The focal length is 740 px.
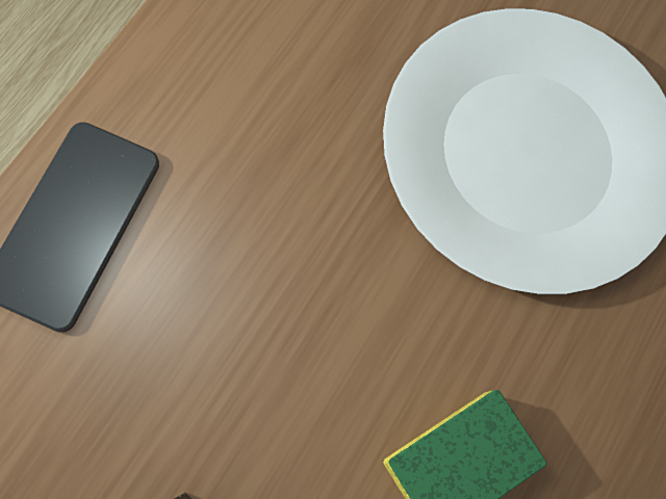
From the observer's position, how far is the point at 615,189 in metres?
0.563

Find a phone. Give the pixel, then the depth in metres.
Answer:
[70, 227], 0.510 metres

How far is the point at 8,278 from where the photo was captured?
19.54 inches

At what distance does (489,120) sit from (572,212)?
0.307ft

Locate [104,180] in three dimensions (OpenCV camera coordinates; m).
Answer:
(-0.162, -0.049, 0.521)

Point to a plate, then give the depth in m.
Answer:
(533, 151), 0.566 m

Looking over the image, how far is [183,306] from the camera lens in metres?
0.512

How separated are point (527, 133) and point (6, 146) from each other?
109.5cm

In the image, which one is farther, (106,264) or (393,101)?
(393,101)

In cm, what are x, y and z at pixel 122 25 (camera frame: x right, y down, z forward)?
(-41.4, -44.1, 144.9)

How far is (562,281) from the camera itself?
52.7cm

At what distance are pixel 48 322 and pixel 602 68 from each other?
451 millimetres

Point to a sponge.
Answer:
(468, 454)

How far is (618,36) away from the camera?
1.989ft

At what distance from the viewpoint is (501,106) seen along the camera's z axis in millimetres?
574

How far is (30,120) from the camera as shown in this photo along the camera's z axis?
1.378 meters

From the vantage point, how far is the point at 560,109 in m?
0.578

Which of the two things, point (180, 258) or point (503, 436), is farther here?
point (180, 258)

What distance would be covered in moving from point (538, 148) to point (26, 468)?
1.398 ft
